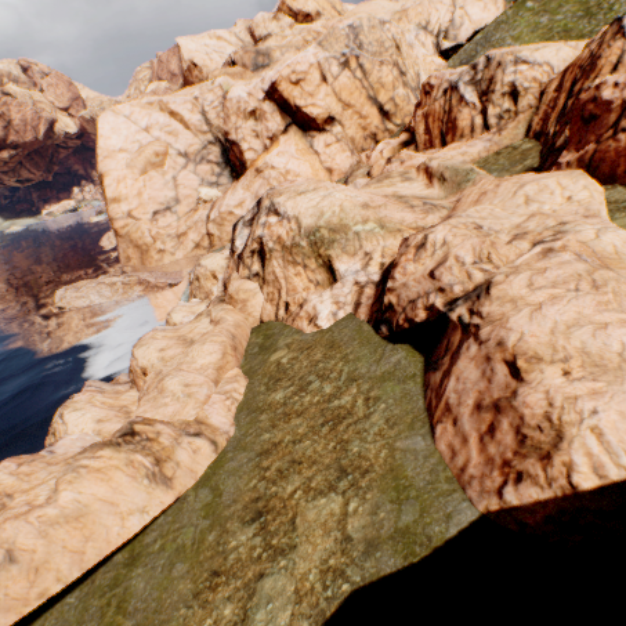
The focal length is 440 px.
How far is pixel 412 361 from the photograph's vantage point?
57.2ft

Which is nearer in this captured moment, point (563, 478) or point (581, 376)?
point (563, 478)

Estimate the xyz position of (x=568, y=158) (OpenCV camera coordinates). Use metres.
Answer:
(13.84, -8.32, 24.09)

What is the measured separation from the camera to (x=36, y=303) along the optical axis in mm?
52138

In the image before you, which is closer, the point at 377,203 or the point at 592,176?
the point at 592,176

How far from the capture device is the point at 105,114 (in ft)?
210

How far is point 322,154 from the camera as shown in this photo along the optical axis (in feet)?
194

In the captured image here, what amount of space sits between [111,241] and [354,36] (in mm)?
49928

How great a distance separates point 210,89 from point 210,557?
66245mm

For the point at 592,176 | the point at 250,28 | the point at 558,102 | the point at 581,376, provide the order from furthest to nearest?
1. the point at 250,28
2. the point at 558,102
3. the point at 592,176
4. the point at 581,376

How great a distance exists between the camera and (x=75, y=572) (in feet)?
43.5

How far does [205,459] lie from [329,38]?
5975 centimetres

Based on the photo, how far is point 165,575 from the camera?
13.4 metres

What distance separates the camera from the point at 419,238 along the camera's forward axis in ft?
61.1

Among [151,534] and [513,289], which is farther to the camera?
[151,534]

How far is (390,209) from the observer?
27.0m

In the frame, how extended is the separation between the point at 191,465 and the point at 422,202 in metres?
21.1

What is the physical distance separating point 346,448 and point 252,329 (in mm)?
14601

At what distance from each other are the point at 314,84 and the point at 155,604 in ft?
196

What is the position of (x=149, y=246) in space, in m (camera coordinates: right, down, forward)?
(-21.05, -8.44, 58.14)

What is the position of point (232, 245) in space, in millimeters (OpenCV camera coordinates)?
(-5685, -4745, 31873)

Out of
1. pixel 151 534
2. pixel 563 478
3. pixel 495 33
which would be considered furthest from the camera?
pixel 495 33

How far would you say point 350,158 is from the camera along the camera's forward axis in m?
58.1
